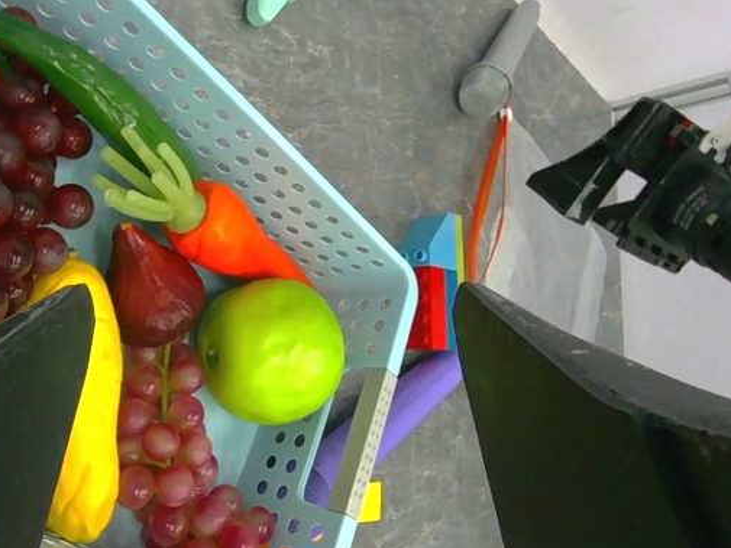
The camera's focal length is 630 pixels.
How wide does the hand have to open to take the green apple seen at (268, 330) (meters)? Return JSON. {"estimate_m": 0.07}
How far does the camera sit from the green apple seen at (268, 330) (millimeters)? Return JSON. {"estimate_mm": 312}
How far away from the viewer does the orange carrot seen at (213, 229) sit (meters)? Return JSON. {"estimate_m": 0.30}
